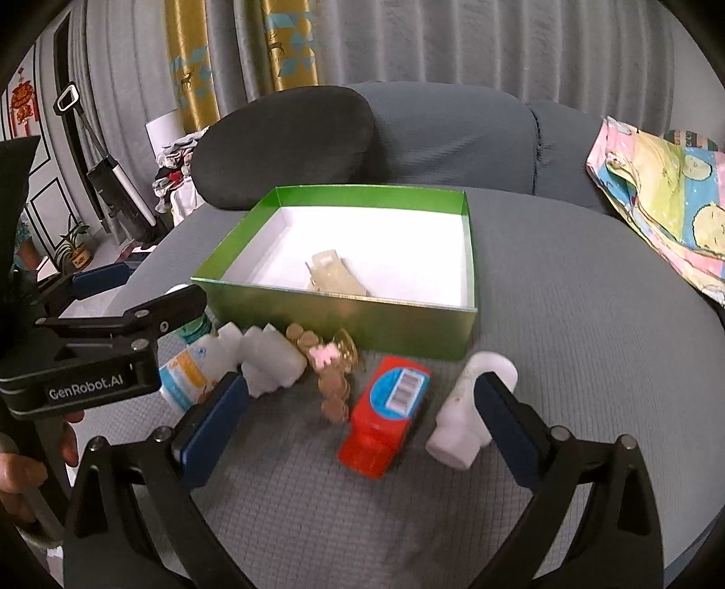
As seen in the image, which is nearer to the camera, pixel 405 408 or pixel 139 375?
pixel 139 375

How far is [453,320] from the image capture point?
0.196 m

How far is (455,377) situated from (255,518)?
0.667 ft

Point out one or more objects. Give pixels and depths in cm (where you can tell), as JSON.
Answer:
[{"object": "folded colourful cloth", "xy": [671, 200]}, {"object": "beige hair clip", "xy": [335, 274], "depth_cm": 29.6}, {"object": "white plug adapter", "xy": [270, 359], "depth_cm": 20.5}, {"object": "red bottle", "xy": [386, 414], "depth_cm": 16.3}, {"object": "small white bottle", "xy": [470, 408]}, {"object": "orange-labelled white bottle", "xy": [192, 369], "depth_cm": 19.8}]

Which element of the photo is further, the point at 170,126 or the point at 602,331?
the point at 170,126

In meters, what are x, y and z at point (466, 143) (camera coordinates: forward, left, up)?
(0.484, -0.211, 0.314)

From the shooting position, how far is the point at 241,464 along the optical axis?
0.593 ft

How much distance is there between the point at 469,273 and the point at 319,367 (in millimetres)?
152

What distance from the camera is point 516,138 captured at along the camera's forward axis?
45.2 cm

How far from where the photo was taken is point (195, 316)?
0.422 feet

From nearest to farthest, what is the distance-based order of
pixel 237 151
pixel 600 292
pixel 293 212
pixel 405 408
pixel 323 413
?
1. pixel 405 408
2. pixel 323 413
3. pixel 600 292
4. pixel 293 212
5. pixel 237 151

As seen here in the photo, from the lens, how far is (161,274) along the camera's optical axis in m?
0.372

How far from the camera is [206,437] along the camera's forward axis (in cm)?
7.0

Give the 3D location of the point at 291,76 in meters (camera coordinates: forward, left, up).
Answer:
(0.756, 0.266, 0.801)

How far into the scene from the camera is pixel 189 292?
0.124 metres

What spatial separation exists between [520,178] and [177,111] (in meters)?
1.252

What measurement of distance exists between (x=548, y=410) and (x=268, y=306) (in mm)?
267

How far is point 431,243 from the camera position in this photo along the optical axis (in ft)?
1.163
